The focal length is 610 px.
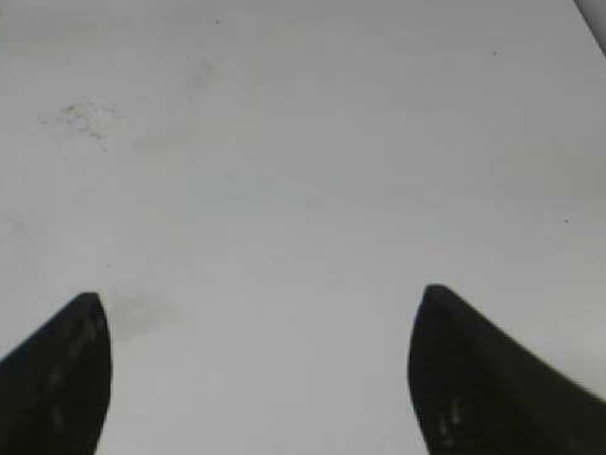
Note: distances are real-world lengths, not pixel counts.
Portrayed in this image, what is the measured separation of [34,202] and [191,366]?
0.565ft

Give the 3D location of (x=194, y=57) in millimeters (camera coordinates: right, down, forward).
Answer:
(-92, -144, 510)

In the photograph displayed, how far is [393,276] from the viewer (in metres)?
0.389

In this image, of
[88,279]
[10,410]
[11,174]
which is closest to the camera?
[10,410]

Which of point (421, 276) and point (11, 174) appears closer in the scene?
point (421, 276)

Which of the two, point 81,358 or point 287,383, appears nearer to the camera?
point 81,358

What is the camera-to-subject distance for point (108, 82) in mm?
491

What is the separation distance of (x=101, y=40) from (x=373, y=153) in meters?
0.263

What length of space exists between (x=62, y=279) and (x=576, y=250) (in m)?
0.328

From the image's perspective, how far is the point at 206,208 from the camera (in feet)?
1.369

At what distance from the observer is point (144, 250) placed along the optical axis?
0.397 m

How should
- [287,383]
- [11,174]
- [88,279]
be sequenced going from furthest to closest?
1. [11,174]
2. [88,279]
3. [287,383]

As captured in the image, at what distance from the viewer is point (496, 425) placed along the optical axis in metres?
0.090

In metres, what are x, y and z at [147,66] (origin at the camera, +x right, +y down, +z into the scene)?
(-0.131, -0.135, 0.502)

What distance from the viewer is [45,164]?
43.9 centimetres

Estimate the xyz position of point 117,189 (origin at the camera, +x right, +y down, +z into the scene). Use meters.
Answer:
(-0.132, -0.027, 0.427)

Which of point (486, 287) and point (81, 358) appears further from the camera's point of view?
point (486, 287)

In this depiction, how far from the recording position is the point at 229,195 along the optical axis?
424 millimetres

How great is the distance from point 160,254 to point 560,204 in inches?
10.59

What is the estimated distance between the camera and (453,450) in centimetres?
10.5

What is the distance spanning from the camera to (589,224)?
1.355ft

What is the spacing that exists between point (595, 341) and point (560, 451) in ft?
1.071

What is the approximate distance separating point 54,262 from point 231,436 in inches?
6.47
